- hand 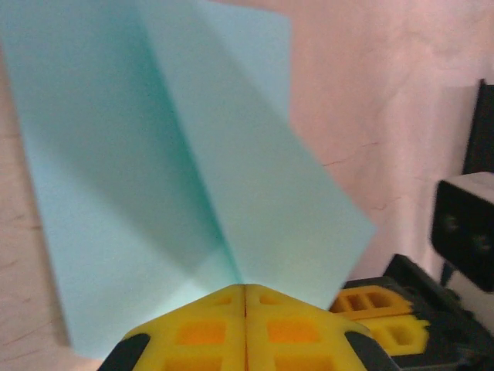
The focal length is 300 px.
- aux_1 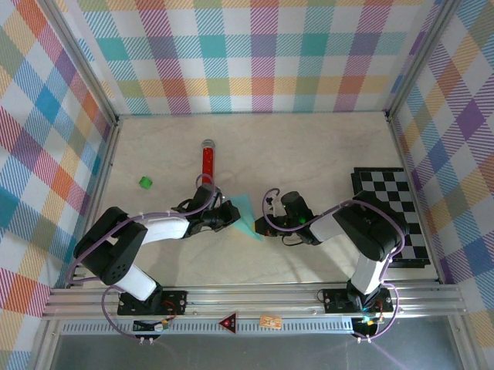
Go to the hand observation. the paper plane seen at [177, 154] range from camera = 9.9 cm
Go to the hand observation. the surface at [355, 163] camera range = 18.4 cm
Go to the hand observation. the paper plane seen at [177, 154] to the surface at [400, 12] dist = 18.7 cm
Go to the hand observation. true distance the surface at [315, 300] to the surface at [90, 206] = 9.4 cm
